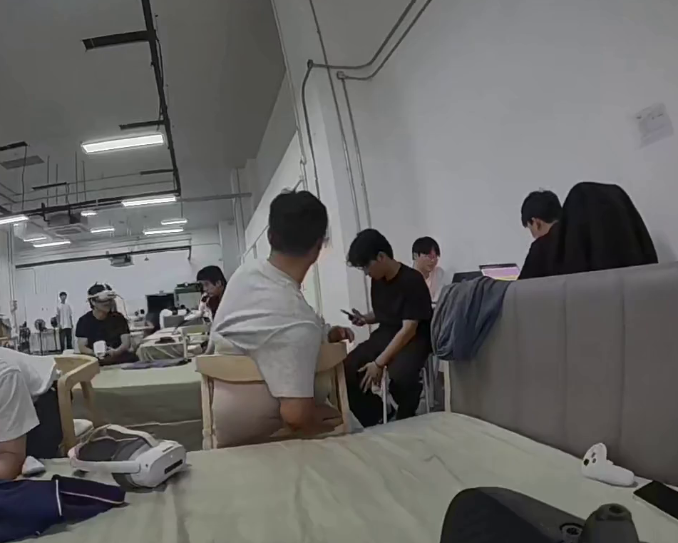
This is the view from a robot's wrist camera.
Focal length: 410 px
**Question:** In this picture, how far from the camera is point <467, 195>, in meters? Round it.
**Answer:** 3.1 meters

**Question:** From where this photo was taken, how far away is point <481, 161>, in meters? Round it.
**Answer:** 2.9 meters

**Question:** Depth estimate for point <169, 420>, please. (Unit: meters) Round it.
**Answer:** 1.9 meters

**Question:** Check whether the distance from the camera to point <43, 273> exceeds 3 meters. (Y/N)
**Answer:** Y

